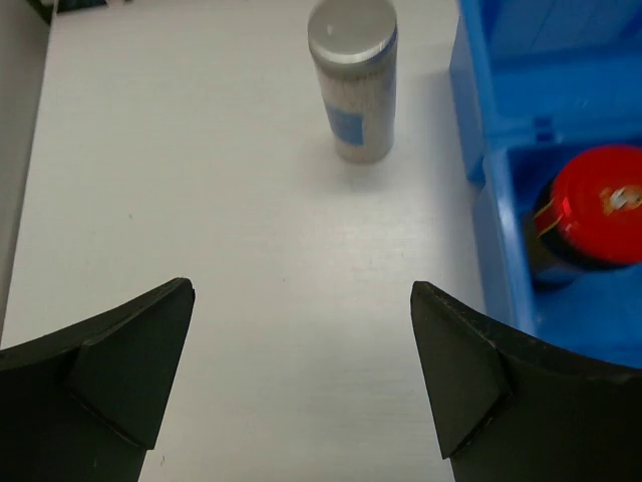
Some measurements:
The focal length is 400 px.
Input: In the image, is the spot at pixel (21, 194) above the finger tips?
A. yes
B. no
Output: A.
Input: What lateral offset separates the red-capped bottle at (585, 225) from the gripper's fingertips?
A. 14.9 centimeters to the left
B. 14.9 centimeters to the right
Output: B.
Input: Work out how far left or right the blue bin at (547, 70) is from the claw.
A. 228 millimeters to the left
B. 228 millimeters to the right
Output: B.
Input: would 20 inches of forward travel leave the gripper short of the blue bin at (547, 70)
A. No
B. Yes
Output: A.
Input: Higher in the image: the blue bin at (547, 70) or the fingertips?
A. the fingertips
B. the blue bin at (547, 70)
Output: B.
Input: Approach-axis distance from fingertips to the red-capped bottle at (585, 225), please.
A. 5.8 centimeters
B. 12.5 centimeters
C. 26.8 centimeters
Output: A.
